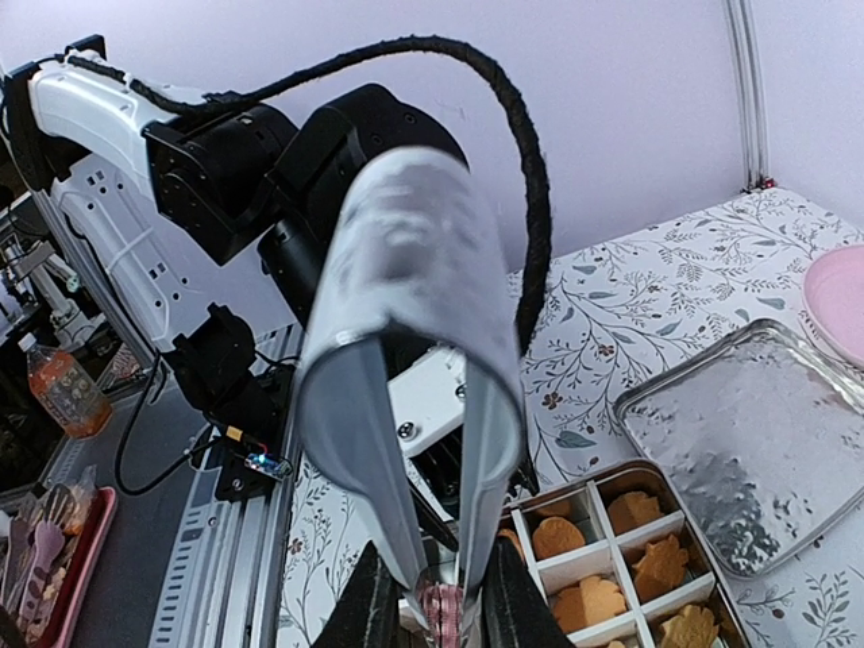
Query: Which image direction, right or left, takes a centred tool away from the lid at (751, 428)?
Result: Left.
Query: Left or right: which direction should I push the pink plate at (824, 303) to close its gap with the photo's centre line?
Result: Left.
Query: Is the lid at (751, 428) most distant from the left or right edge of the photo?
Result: Left.
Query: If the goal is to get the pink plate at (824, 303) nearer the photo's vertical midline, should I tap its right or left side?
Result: Right.
